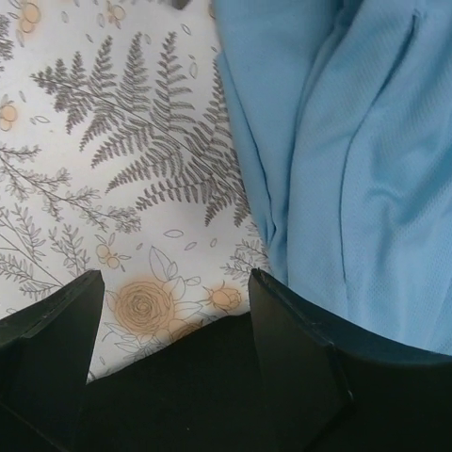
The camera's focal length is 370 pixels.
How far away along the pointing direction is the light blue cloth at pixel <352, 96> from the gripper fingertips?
That'd be 8.5 centimetres.
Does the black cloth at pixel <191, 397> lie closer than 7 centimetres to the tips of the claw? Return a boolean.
false
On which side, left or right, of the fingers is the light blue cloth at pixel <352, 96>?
Right, no doubt.
